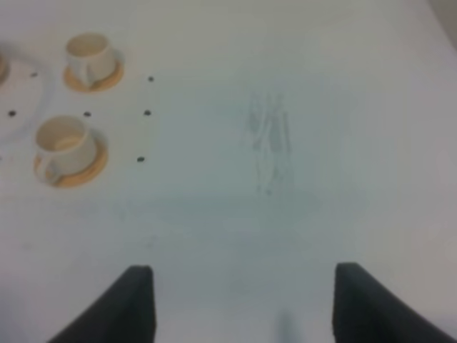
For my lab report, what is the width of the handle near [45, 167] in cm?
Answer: 1.9 centimetres
